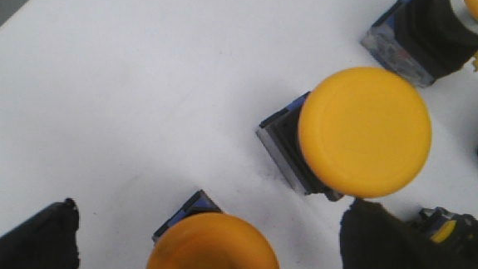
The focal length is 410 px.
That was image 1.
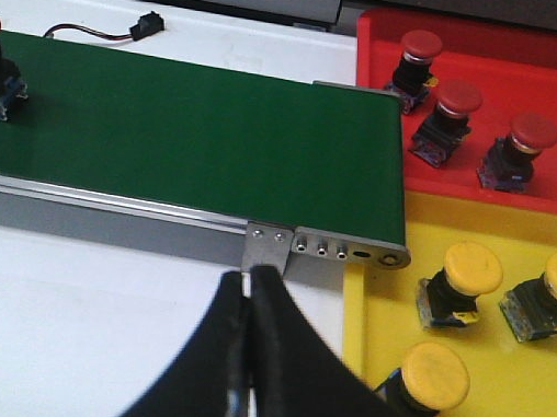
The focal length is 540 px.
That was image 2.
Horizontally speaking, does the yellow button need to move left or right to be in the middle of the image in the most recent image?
left

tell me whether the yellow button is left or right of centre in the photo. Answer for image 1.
right

